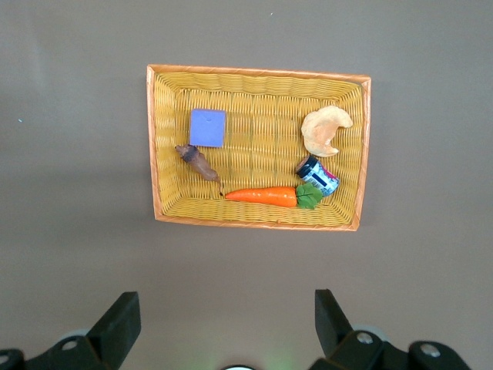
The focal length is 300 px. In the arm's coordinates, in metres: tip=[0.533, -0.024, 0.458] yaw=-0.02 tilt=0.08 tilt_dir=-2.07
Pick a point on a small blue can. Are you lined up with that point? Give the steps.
Small blue can: pixel (310, 169)
Spot straight below the gripper: (249, 173)
Error right in the image ≈ 0.118 m
Error up in the image ≈ 0.012 m
Image right, in the arm's axes = (cos(yaw), sin(yaw)) = (cos(-0.02), sin(-0.02)) = (1.000, -0.020)
Image up, in the arm's axes = (-sin(yaw), cos(yaw)) = (0.020, 1.000)
Move = error right × image right + error up × image up = 0.118 × (1.000, -0.020) + 0.012 × (0.020, 1.000) = (0.118, 0.010) m
Goal = tip + move = (0.533, -0.024) + (0.118, 0.010) = (0.651, -0.014) m
Length of the move = √(0.118² + 0.010²) = 0.118 m
Lined up (within 0.02 m)? 0.118 ≥ 0.02, so no
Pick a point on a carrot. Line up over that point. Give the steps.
Carrot: pixel (278, 196)
Spot straight below the gripper: (249, 173)
Error right in the image ≈ 0.059 m
Error up in the image ≈ -0.041 m
Image right, in the arm's axes = (cos(yaw), sin(yaw)) = (cos(-0.02), sin(-0.02)) = (1.000, -0.020)
Image up, in the arm's axes = (-sin(yaw), cos(yaw)) = (0.020, 1.000)
Move = error right × image right + error up × image up = 0.059 × (1.000, -0.020) + (-0.041) × (0.020, 1.000) = (0.058, -0.042) m
Goal = tip + move = (0.533, -0.024) + (0.058, -0.042) = (0.591, -0.066) m
Length of the move = √(0.058² + (-0.042)²) = 0.072 m
Lined up before the move (within 0.02 m)? 0.072 ≥ 0.02, so no
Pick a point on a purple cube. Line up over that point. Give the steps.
Purple cube: pixel (208, 122)
Spot straight below the gripper: (249, 173)
Error right in the image ≈ -0.070 m
Error up in the image ≈ 0.101 m
Image right, in the arm's axes = (cos(yaw), sin(yaw)) = (cos(-0.02), sin(-0.02)) = (1.000, -0.020)
Image up, in the arm's axes = (-sin(yaw), cos(yaw)) = (0.020, 1.000)
Move = error right × image right + error up × image up = -0.070 × (1.000, -0.020) + 0.101 × (0.020, 1.000) = (-0.068, 0.102) m
Goal = tip + move = (0.533, -0.024) + (-0.068, 0.102) = (0.465, 0.078) m
Length of the move = √((-0.068)² + 0.102²) = 0.123 m
Lined up before the move (within 0.02 m)? 0.123 ≥ 0.02, so no
